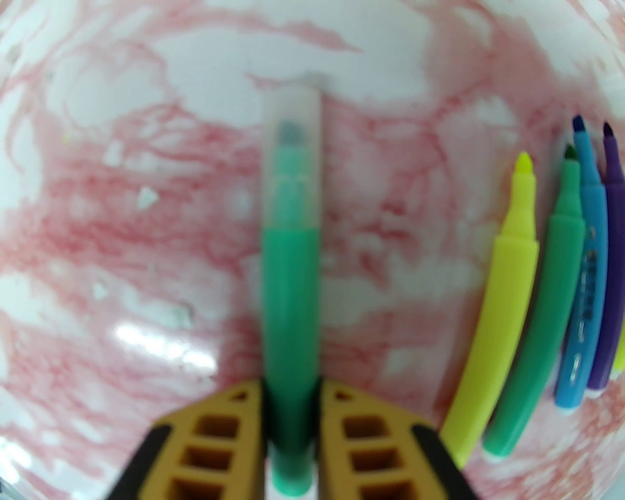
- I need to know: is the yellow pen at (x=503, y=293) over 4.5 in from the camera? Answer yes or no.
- No
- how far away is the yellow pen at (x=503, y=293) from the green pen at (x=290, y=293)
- Straight line: 6.1 cm.
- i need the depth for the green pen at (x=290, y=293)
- Somewhere near 7.7 cm.
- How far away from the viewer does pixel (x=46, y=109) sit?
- It's roughly 8.8 cm from the lens.
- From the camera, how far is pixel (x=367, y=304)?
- Its depth is about 9.0 cm.
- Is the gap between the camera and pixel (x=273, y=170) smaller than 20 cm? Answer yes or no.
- Yes
